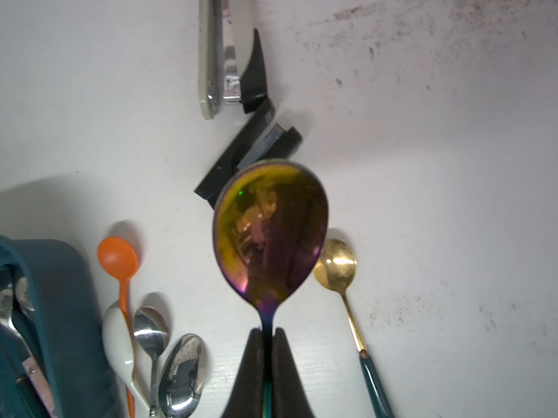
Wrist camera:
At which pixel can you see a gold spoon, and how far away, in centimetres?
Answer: [334, 268], 22 cm
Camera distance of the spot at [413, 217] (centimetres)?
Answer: 23 cm
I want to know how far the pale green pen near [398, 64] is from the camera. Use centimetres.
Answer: I can't find the pale green pen in this picture.
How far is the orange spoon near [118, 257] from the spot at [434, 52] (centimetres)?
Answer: 35 cm
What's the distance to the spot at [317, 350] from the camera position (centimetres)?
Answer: 22 cm
